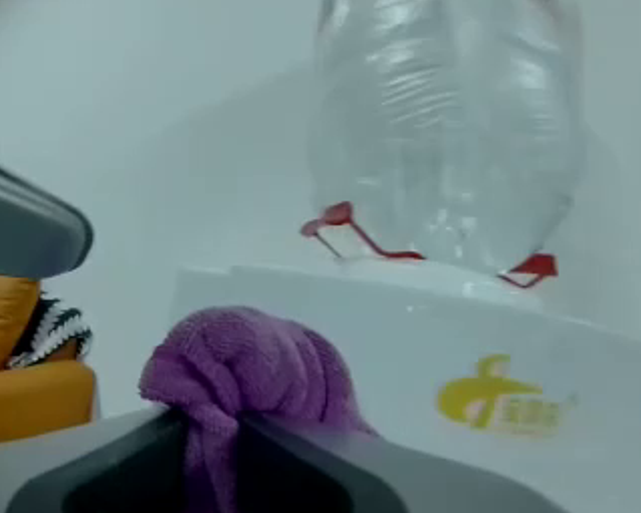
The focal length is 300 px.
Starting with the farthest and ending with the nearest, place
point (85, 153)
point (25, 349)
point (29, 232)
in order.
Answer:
point (85, 153)
point (25, 349)
point (29, 232)

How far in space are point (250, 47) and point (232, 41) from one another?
0.05m

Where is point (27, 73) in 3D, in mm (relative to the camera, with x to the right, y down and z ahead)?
(-1022, -715, 678)

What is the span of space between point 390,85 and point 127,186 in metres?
0.60

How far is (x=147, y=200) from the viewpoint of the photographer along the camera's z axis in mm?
555

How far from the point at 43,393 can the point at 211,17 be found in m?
0.92

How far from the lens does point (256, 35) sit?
1.876ft

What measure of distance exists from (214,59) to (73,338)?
719mm

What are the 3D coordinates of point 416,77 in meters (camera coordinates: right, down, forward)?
(0.064, -0.108, 0.178)

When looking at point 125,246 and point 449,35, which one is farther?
point 125,246

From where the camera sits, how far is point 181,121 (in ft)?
1.86

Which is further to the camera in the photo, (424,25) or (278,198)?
(278,198)

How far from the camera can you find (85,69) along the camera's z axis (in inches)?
24.89

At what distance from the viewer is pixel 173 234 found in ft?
1.77

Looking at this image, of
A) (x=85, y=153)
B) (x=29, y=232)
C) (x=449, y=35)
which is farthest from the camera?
(x=85, y=153)

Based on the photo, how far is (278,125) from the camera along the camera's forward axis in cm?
53.9

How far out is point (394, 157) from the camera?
7.92 inches

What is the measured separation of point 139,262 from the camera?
542 millimetres

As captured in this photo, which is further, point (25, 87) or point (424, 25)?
point (25, 87)

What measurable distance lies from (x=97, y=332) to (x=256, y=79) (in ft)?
2.13

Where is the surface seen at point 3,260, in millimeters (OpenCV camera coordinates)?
(-91, 1, 57)

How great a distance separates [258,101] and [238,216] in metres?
0.23

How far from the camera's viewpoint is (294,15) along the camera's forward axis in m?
0.57
